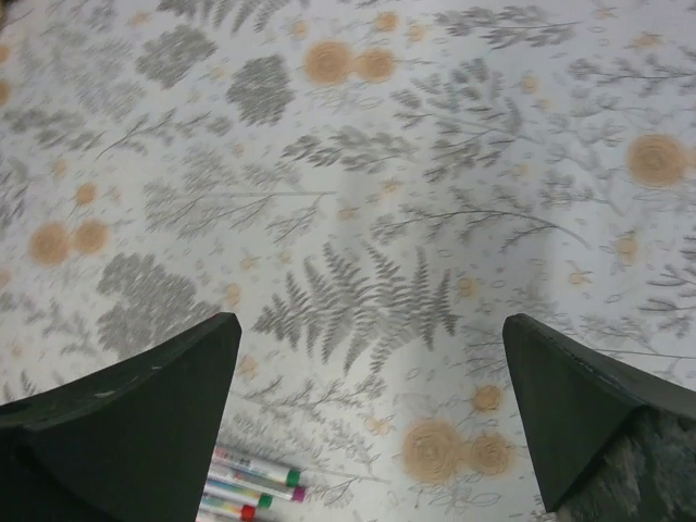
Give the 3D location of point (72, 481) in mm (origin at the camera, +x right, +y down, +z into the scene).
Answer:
(-41, 33, 71)

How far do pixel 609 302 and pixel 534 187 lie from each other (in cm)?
9.9

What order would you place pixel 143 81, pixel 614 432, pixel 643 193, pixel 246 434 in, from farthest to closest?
1. pixel 143 81
2. pixel 246 434
3. pixel 643 193
4. pixel 614 432

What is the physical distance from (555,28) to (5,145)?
48.8 centimetres

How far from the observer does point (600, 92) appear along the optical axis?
0.341m

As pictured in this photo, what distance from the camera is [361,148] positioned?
14.74 inches

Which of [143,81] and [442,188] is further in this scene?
[143,81]

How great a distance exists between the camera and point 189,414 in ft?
0.372

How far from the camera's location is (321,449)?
35.3cm

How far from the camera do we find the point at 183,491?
0.359 ft

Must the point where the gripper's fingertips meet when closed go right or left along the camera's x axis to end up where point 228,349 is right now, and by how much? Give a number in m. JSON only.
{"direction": "left", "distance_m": 0.043}

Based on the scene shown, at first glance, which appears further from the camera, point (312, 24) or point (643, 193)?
point (312, 24)

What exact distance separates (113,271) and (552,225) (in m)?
0.357

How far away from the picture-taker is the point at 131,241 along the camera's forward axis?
0.407 metres

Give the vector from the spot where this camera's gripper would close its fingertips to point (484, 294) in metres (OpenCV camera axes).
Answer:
(0.093, 0.004, 0.192)

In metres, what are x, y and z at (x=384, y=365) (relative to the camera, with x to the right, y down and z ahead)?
(0.028, 0.079, 0.350)

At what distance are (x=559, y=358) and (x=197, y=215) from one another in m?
0.346

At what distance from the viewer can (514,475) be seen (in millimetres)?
322

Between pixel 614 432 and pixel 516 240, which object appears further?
pixel 516 240

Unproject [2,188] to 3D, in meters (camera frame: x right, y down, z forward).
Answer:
(-0.313, -0.066, 0.441)

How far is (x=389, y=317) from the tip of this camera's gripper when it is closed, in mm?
208

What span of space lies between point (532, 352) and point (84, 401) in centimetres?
10.2

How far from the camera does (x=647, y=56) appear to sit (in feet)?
1.105

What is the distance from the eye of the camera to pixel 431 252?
0.353 meters

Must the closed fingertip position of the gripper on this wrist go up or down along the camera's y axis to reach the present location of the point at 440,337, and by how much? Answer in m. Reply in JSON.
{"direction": "down", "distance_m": 0.037}

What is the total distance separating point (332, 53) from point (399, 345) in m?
0.243

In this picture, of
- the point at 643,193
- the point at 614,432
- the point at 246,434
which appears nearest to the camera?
the point at 614,432
